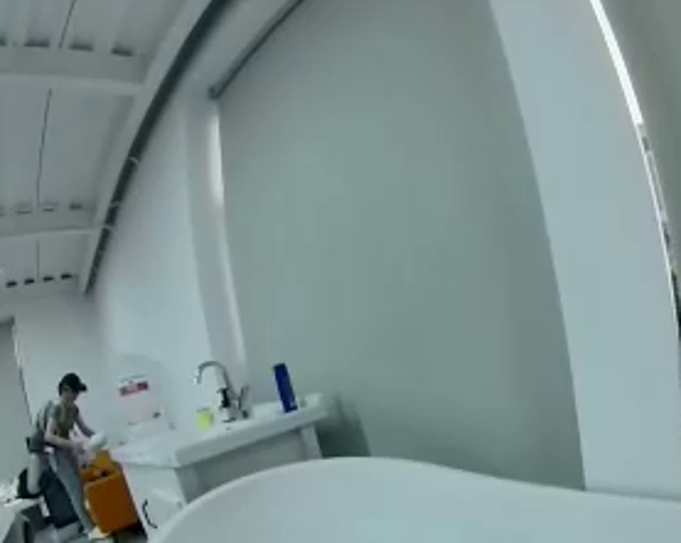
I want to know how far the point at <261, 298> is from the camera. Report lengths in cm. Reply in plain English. Seen from the camera, the point at <261, 298> lies at a depth of 178.7 cm.
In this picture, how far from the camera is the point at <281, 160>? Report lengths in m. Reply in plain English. The point at <281, 160> has a depth from the camera of 1.710 m.
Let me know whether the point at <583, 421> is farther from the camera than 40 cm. Yes
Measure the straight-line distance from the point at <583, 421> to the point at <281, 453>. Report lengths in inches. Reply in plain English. Taking depth into account, the point at <583, 421> and the point at <281, 453> are 35.3 in apart.
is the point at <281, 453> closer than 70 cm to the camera No
